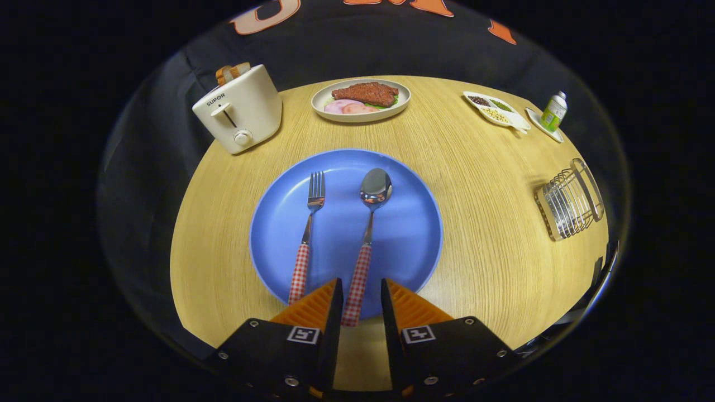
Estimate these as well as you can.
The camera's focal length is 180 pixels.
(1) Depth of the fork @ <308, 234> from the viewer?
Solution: 19.1 cm
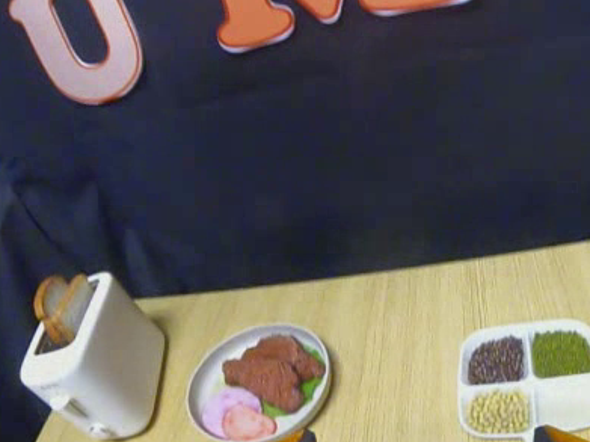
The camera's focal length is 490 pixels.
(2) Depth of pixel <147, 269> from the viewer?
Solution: 107.5 cm
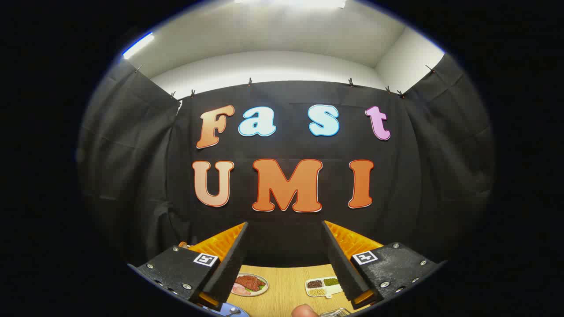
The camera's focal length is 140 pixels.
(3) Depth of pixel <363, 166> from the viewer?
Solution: 71.7 cm
